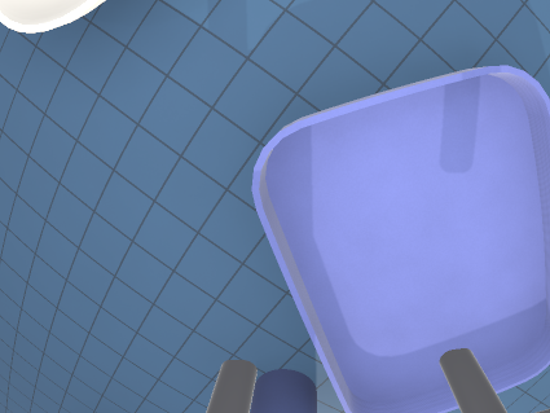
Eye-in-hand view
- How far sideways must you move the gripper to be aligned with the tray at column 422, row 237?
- 3.1 centimeters right
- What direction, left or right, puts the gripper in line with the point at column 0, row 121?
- left
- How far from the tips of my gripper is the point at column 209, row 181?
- approximately 8.8 centimeters
